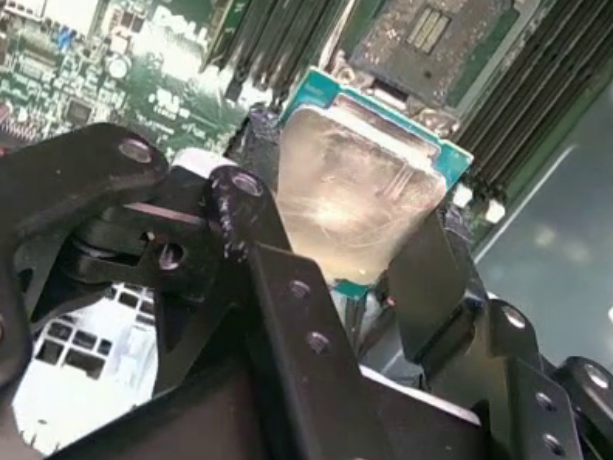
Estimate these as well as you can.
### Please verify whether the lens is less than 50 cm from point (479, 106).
yes

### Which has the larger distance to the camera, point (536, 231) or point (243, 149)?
point (536, 231)

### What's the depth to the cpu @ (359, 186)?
15 cm

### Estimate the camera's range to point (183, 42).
28 cm

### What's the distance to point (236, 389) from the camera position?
7 cm

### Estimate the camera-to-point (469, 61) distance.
29 cm

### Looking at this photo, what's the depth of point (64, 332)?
31 cm

